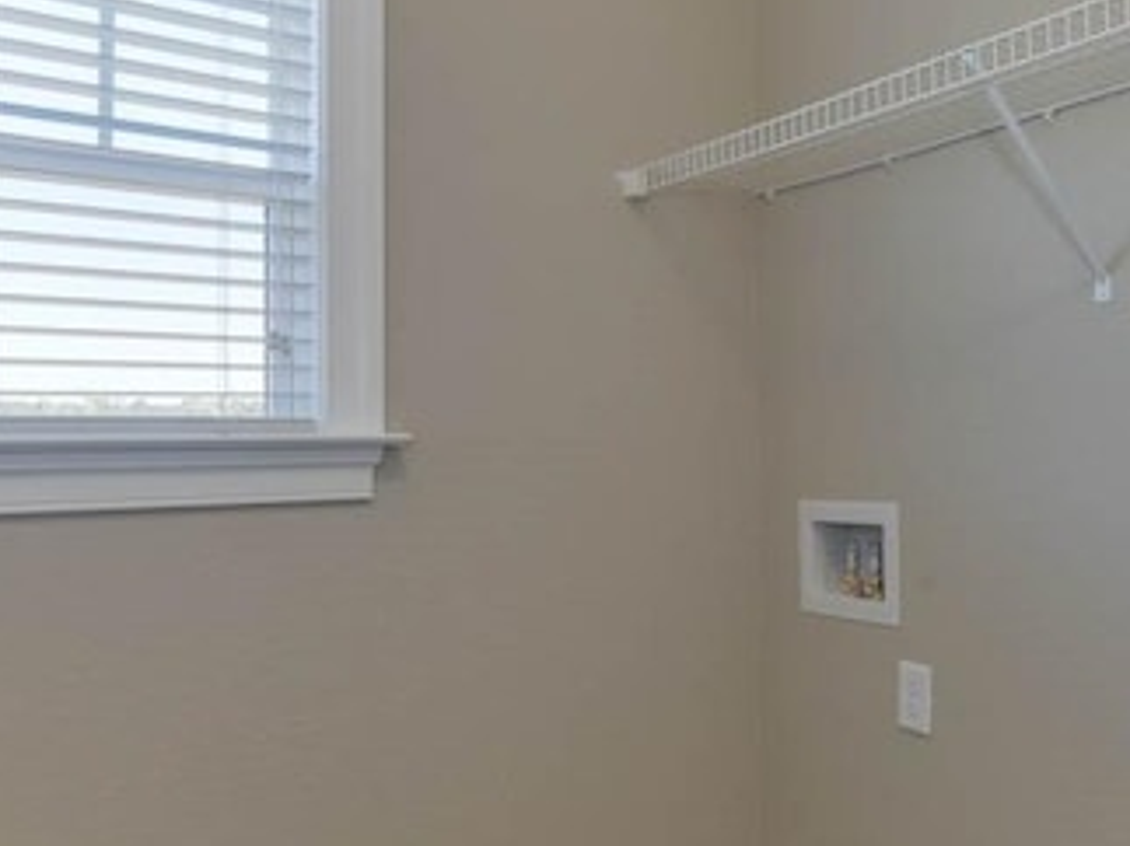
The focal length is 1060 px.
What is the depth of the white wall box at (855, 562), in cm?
214.5
